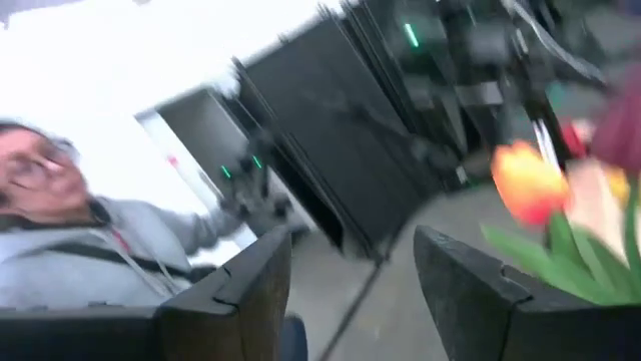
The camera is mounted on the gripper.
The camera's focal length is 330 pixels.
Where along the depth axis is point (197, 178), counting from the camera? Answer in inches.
123.9

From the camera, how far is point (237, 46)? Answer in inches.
120.1

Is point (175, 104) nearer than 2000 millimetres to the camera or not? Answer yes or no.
no

